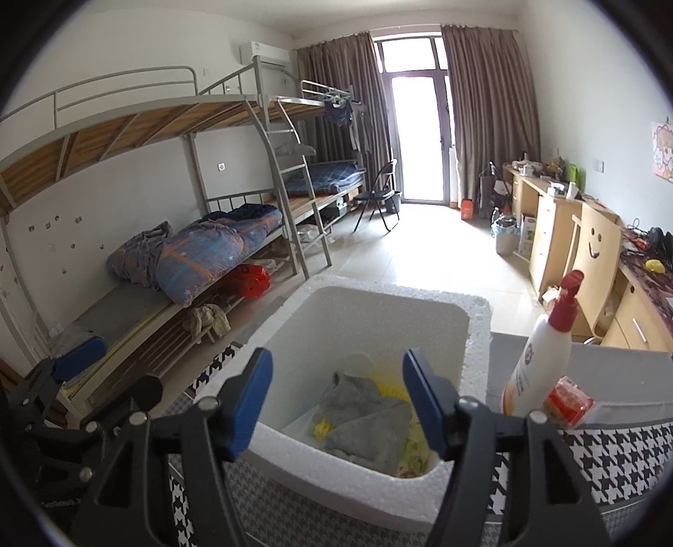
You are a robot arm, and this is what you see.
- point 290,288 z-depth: 2.0 m.
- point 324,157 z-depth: 3.6 m.
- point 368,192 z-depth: 3.0 m.
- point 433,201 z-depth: 3.4 m.
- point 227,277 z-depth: 1.8 m.
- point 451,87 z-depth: 2.3 m.
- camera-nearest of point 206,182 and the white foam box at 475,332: The white foam box at 475,332.
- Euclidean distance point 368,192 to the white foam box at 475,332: 3.1 m.
